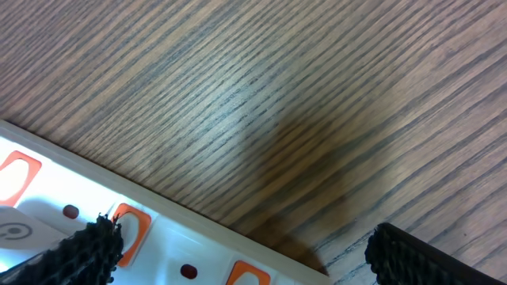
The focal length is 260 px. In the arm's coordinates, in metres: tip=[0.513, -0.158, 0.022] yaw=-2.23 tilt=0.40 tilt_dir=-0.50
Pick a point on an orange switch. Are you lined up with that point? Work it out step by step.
Orange switch: at (242, 268)
Going straight down, the gripper lands at: (254, 214)
Offset right in the picture ≈ -0.004 m
Offset up in the picture ≈ -0.016 m
Picture right, in the arm's axes = (cos(yaw), sin(yaw)) = (cos(-2.23), sin(-2.23)) = (-0.612, -0.790)
Picture up, in the arm's axes = (-sin(yaw), cos(yaw)) = (0.790, -0.612)
Move = offset right × picture right + offset up × picture up = -0.004 × (-0.612, -0.790) + (-0.016) × (0.790, -0.612) = (-0.010, 0.013) m
Goal = tip + move = (0.513, -0.158) + (-0.010, 0.013) = (0.503, -0.145) m
Distance to move = √((-0.010)² + 0.013²) = 0.016 m
Lined up (within 0.02 m)? 0.016 < 0.02, so yes
